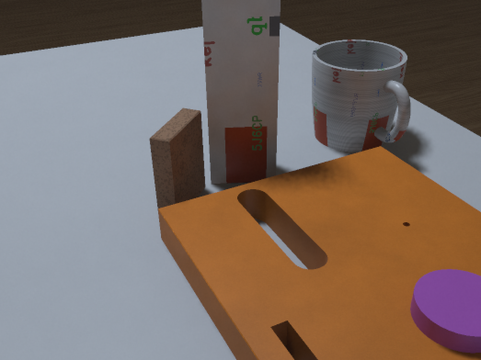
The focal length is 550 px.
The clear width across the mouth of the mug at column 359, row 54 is 7 cm.
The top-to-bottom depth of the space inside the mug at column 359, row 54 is 7 cm.
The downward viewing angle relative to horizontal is 32 deg.
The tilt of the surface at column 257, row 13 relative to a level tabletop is 90 deg.
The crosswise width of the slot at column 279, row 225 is 2 cm.
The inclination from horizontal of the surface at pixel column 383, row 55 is 89 deg.
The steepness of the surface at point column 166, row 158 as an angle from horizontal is 90 deg.
